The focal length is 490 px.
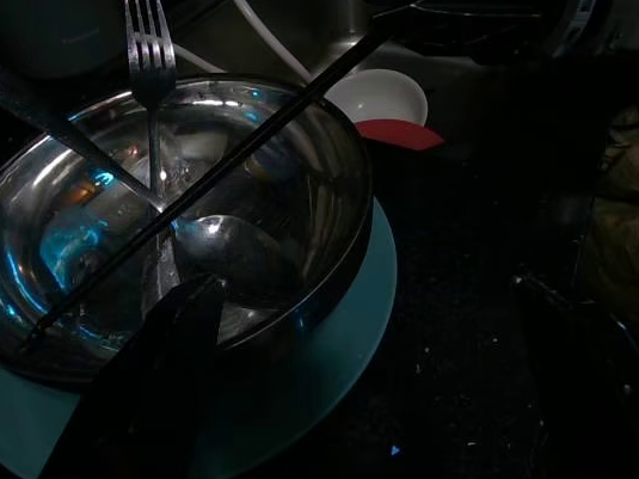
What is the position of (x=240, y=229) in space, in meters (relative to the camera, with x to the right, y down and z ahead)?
(-0.037, -0.005, 0.227)

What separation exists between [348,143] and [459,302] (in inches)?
3.76

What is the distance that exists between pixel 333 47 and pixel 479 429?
592 mm

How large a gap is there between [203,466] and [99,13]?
41.2 centimetres

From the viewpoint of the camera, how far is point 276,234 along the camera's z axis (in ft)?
0.747

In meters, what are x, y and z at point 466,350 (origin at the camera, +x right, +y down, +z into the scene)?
(0.066, 0.050, 0.217)

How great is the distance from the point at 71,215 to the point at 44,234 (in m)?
0.015

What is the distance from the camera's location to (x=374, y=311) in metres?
0.231

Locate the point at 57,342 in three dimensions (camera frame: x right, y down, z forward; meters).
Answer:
(-0.097, 0.038, 0.181)

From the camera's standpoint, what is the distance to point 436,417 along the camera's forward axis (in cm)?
19.8

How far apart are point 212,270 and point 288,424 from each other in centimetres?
7.4

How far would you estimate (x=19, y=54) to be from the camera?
443 millimetres

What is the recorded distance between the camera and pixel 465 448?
0.619ft

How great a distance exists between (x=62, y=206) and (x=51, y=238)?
17 millimetres

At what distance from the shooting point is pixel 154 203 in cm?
22.9

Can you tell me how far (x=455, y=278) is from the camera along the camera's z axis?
0.247 metres

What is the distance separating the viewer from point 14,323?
178mm

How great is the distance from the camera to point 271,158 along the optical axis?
0.234m
